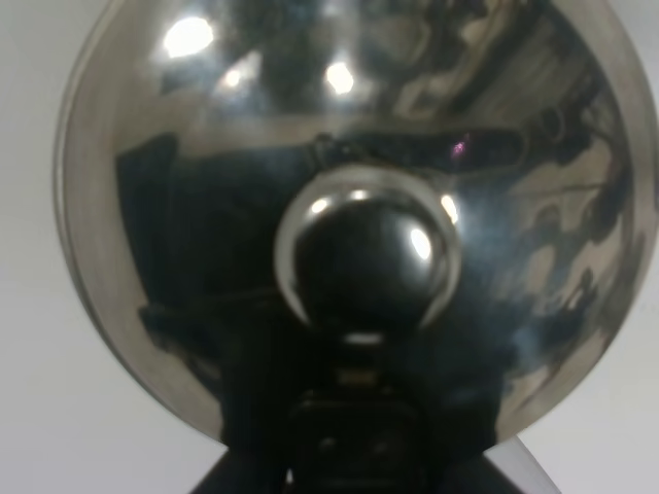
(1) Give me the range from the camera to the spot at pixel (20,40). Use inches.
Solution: I'd say 10.0 in.
